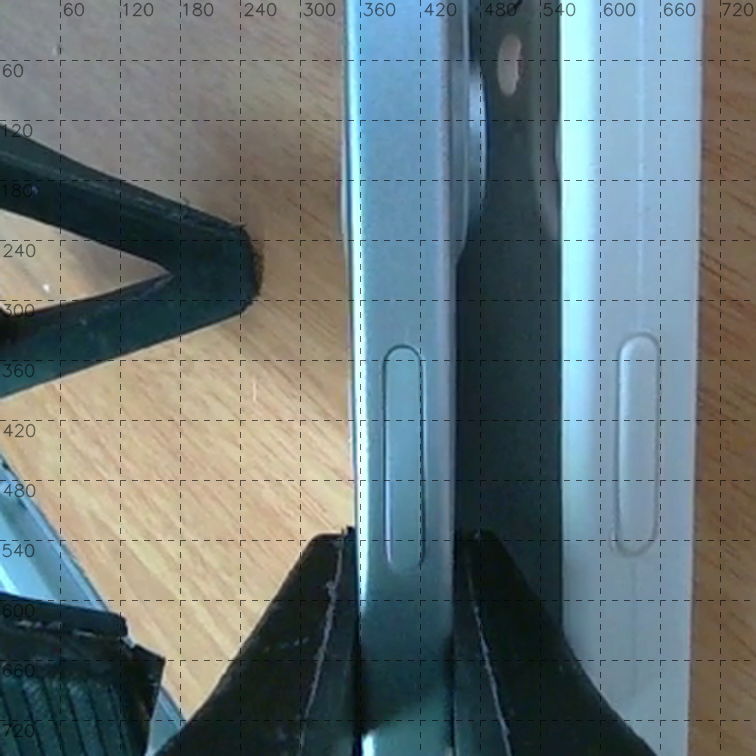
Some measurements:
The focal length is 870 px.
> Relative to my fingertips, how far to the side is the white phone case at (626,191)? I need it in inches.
It comes to 0.7 inches to the right.
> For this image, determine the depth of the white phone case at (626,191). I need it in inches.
About 2.6 inches from the camera.
